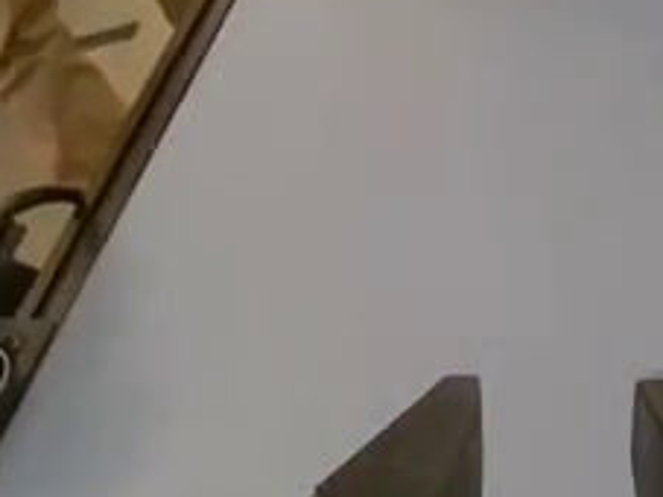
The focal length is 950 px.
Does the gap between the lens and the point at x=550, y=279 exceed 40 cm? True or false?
False

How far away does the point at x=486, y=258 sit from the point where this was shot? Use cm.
26.1

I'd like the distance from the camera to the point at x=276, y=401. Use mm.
257

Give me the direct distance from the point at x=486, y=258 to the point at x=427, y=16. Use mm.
126

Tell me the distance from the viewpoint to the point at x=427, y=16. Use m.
0.350

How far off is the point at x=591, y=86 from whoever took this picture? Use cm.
29.0

